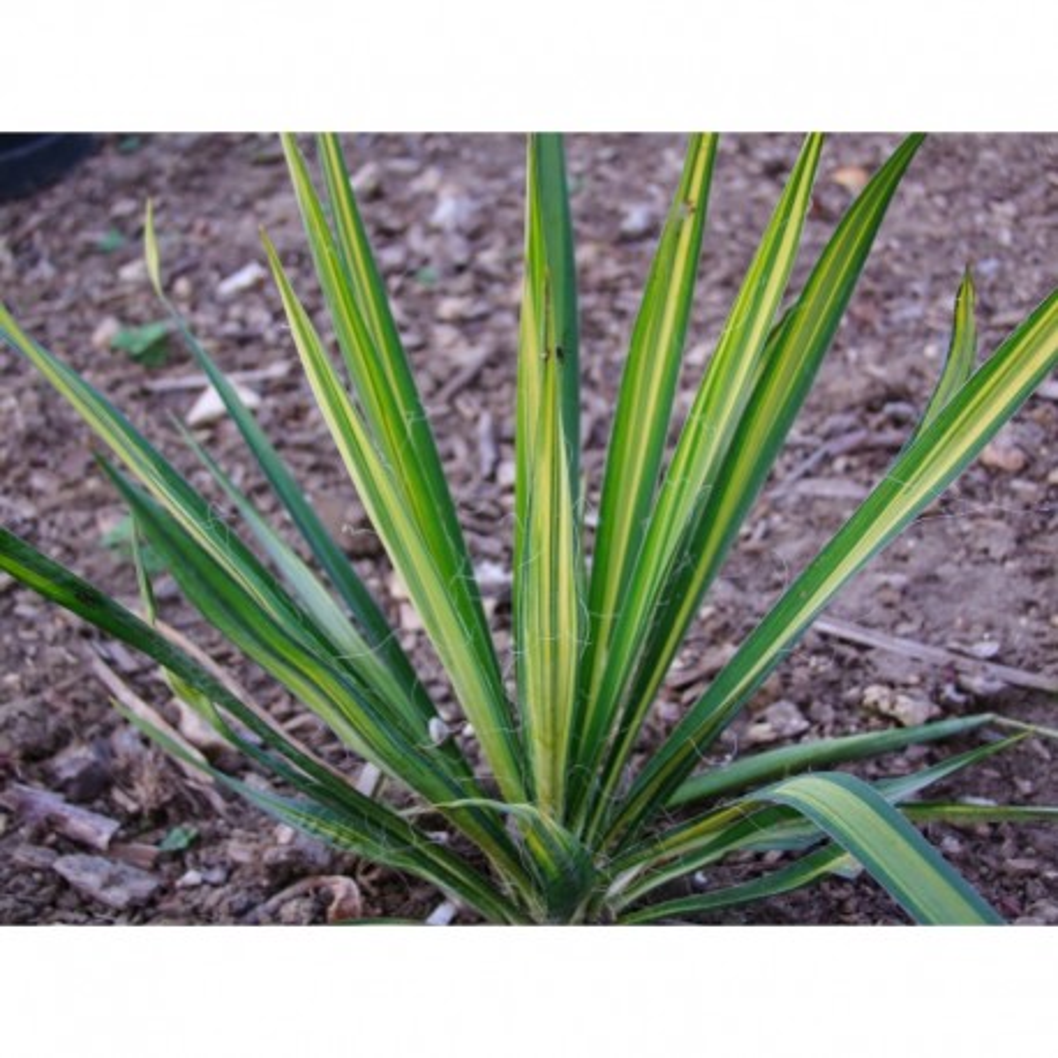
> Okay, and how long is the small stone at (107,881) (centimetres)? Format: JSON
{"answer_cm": 5.1}
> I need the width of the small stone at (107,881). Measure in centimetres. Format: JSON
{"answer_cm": 2.1}
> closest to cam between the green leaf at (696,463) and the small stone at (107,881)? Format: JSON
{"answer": "green leaf"}
